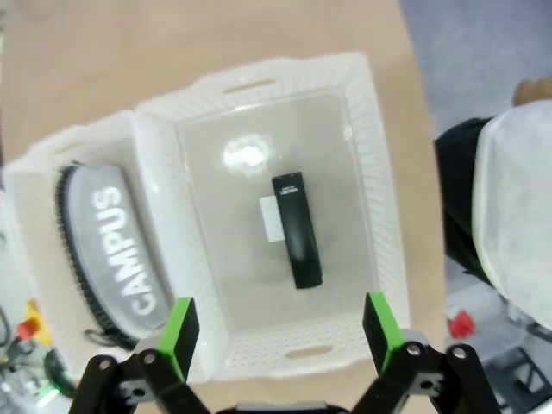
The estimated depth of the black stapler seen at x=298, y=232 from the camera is 11.7 in.
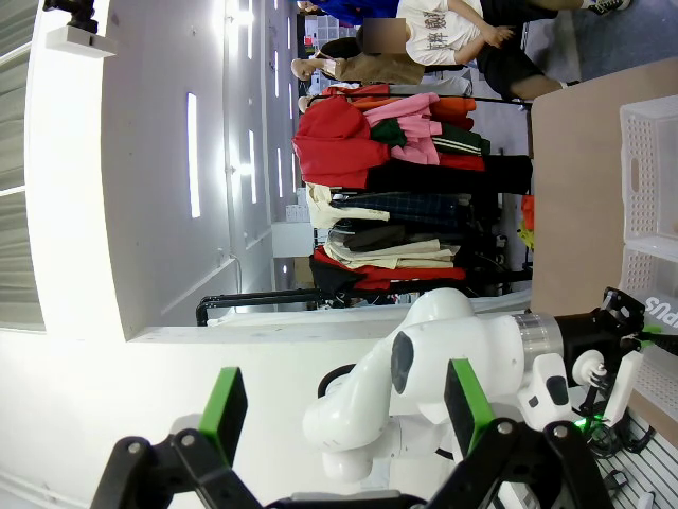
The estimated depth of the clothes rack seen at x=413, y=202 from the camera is 72.0 in.
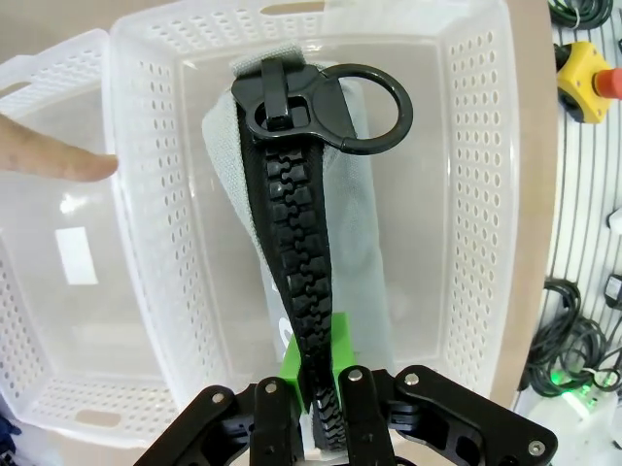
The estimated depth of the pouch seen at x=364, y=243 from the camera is 6.6 in.
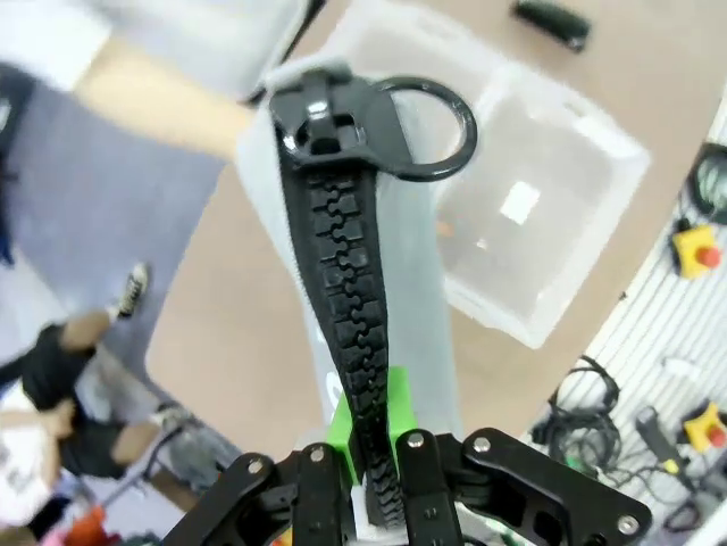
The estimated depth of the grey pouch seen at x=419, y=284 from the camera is 6.5 in.
